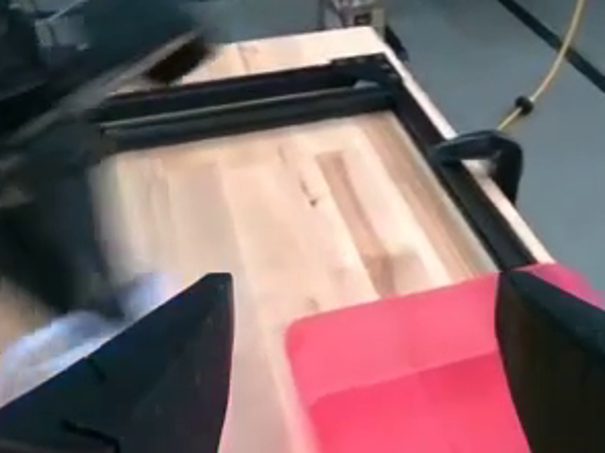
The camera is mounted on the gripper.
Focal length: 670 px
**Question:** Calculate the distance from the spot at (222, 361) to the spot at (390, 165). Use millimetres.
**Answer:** 515 mm.

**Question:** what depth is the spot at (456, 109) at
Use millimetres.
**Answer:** 2251 mm.

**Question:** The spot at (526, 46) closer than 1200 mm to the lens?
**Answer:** No.

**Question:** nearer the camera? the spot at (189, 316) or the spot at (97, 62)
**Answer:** The spot at (189, 316).

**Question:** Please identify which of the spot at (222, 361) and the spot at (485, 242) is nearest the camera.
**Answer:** The spot at (222, 361).

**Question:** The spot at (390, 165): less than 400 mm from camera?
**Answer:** No.

